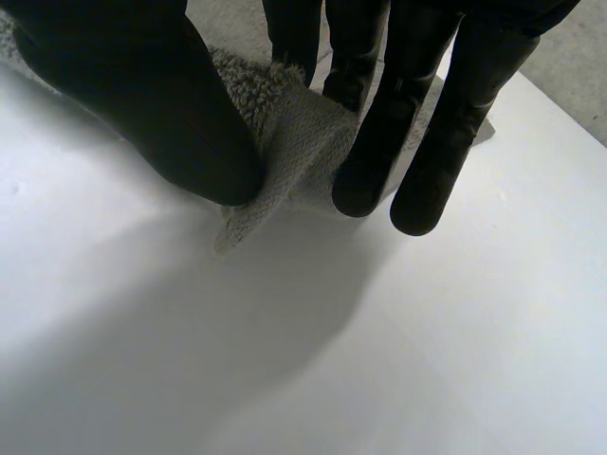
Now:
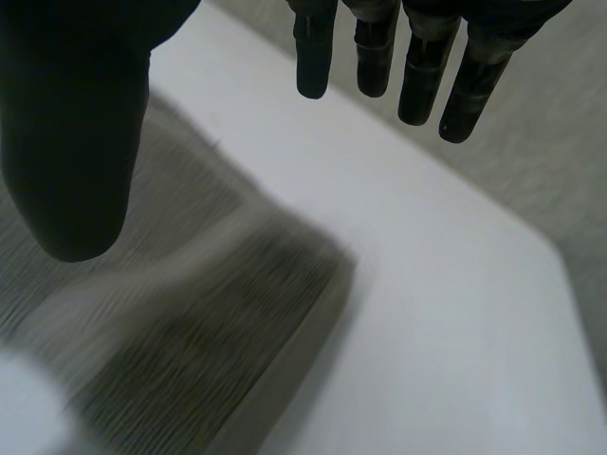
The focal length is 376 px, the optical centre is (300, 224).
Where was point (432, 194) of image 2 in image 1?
[594, 162]
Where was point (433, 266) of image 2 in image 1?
[588, 242]
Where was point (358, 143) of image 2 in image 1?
[513, 91]
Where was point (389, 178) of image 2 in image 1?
[544, 135]
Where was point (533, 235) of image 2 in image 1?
out of view
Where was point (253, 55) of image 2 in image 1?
out of view
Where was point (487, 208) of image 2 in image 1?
out of view
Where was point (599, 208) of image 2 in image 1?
out of view
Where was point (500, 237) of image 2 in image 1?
out of view
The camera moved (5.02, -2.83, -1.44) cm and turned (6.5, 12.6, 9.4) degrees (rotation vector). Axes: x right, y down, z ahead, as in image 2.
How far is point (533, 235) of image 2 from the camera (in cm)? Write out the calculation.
Same point in image 1: out of view, so can't triangulate
Depth by eye: about 61.4 cm
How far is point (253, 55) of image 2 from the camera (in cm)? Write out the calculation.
Same point in image 1: out of view, so can't triangulate
Depth by eye: about 61.9 cm
